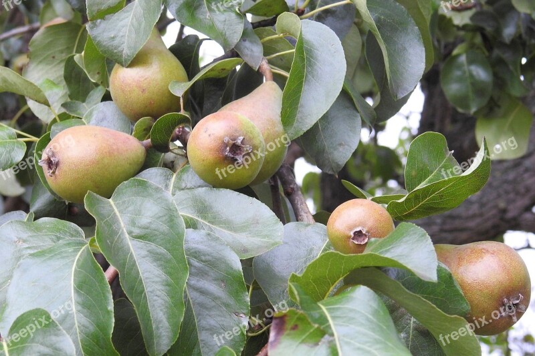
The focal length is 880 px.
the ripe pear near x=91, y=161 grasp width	56 millimetres
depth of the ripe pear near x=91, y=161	695 millimetres
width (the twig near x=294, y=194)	13 millimetres
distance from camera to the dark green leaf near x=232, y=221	688 millimetres
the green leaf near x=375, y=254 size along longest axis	101 millimetres
